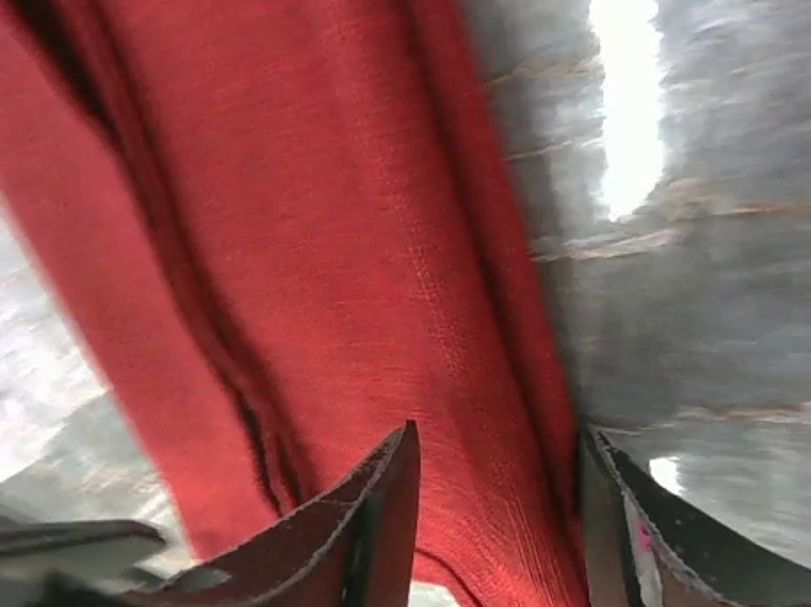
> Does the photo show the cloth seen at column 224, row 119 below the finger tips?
no
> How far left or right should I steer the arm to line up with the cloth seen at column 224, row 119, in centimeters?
6.1 cm to the left
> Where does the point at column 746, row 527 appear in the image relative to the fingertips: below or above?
below
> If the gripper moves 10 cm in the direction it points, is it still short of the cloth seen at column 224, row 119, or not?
no
